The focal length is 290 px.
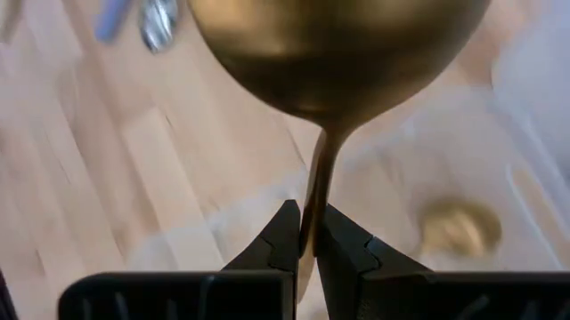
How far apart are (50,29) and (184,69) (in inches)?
6.13

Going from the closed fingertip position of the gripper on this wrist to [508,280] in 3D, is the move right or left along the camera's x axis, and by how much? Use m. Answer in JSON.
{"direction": "right", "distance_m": 0.017}

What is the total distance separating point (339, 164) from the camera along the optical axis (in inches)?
7.83

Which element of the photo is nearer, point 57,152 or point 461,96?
point 461,96

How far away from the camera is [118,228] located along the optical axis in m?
0.254

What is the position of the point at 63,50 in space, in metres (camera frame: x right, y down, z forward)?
(-0.205, -0.105, 0.268)

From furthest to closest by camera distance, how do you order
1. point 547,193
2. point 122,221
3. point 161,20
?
point 122,221 → point 161,20 → point 547,193

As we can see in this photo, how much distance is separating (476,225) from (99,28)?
0.327 meters

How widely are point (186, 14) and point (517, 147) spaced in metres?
0.251

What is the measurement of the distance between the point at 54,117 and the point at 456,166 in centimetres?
34.2

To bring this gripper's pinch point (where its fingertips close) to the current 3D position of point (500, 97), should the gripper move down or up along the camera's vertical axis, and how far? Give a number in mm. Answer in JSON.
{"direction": "up", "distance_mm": 57}

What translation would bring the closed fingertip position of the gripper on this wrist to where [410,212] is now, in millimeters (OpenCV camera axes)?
(72, 15, 77)

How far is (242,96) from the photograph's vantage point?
0.219 metres

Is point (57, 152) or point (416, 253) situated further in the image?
point (57, 152)

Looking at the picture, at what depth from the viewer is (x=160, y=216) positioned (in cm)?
24.2

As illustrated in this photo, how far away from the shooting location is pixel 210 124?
0.746ft

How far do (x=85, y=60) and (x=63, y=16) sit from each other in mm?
49

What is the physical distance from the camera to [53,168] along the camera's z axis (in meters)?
0.275

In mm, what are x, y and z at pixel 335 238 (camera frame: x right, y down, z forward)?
(14, 21, 78)

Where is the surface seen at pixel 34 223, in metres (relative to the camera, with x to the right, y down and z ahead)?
(-0.246, 0.062, 0.283)

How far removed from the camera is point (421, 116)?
185mm

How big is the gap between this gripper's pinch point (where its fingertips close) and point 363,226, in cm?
10.0

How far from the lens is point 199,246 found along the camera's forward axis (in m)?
0.232

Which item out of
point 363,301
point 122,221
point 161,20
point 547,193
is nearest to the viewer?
point 363,301

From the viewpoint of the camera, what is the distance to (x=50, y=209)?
277 millimetres

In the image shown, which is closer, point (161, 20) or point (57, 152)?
point (161, 20)

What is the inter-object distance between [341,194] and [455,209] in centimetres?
7.1
